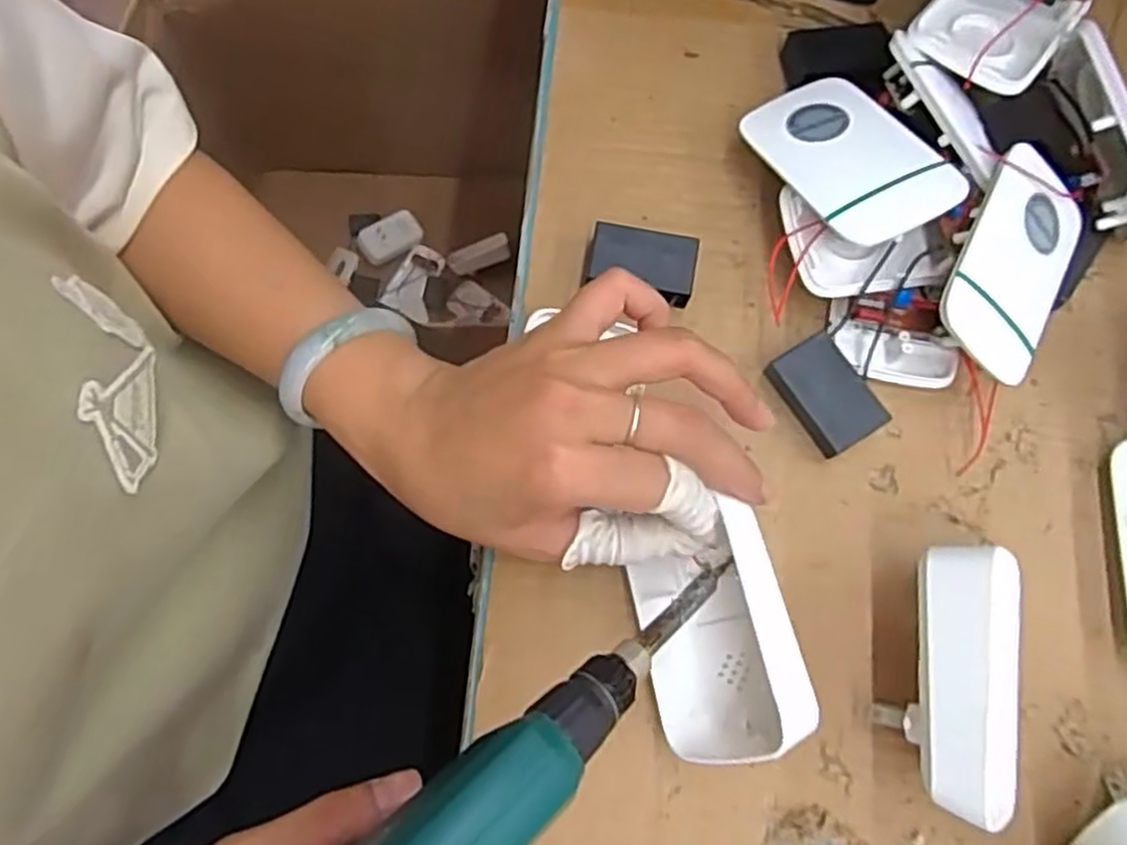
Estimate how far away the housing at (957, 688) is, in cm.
29.2
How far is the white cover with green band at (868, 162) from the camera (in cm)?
34.1
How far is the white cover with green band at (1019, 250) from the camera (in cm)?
32.8
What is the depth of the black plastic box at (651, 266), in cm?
36.0
